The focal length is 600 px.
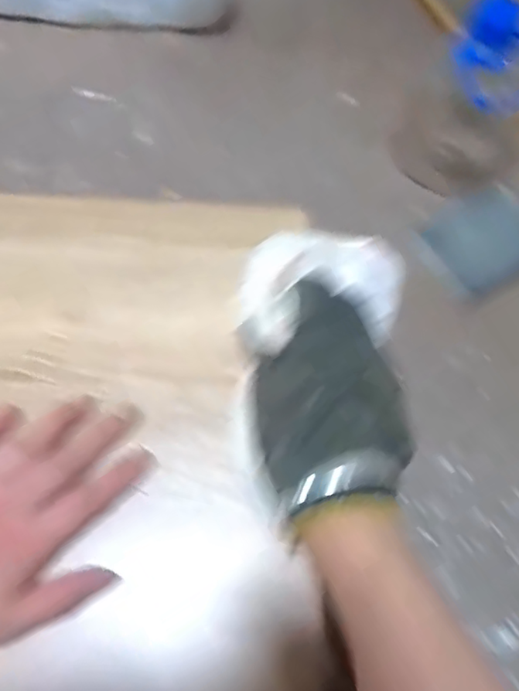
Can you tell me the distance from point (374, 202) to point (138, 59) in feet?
0.832

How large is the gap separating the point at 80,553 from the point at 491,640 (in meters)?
0.263

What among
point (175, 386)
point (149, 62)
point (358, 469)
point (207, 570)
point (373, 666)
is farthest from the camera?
point (149, 62)

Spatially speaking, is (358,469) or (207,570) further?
(207,570)

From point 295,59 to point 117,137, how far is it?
0.181m

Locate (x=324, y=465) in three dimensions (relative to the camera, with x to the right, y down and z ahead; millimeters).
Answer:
(31, 58, 286)

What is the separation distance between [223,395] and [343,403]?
0.272ft

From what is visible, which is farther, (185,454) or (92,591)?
(185,454)

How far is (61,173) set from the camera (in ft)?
1.734

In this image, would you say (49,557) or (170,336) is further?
(170,336)

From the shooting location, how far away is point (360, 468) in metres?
0.283

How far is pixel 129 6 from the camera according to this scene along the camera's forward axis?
569 millimetres

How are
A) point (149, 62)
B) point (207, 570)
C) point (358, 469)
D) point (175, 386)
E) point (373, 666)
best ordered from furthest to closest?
point (149, 62), point (175, 386), point (207, 570), point (358, 469), point (373, 666)

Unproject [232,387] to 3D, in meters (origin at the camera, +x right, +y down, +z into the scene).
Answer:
(-0.016, 0.025, 0.350)

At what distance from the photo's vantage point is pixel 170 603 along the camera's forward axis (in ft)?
1.017

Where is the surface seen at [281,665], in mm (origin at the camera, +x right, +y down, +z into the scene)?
(11, 166, 301)

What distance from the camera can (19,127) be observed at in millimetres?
528

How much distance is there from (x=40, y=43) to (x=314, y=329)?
1.405 feet

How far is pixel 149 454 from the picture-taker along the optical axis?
334 millimetres

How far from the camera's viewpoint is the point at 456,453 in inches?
16.74

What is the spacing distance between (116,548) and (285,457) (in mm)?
106

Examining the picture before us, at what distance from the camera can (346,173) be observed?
0.510 meters

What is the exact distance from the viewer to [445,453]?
16.69 inches
